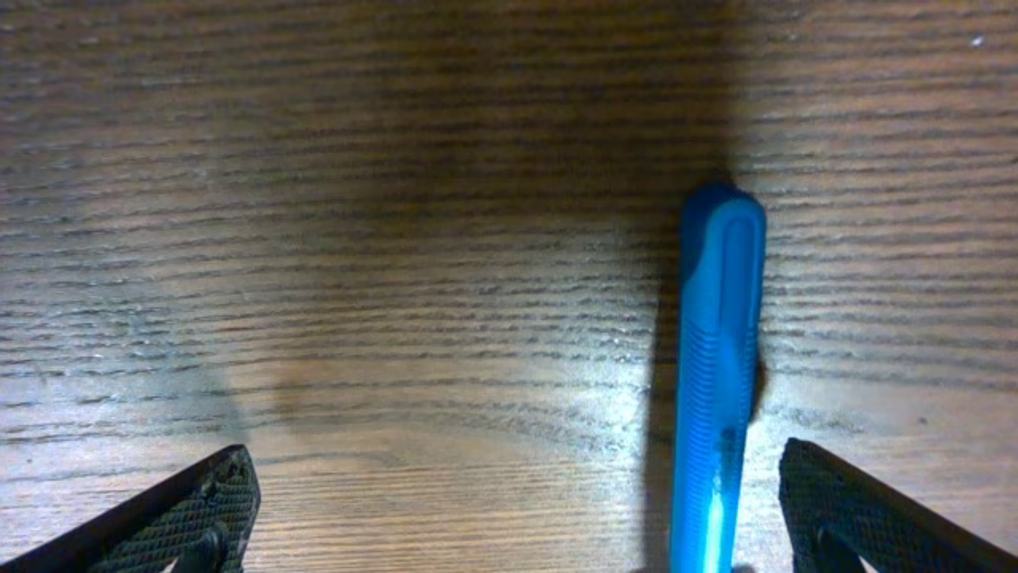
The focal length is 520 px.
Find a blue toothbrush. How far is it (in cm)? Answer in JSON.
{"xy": [722, 214], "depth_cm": 7.5}
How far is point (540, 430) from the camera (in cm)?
10.3
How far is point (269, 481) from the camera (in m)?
0.109
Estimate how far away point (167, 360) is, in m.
0.094
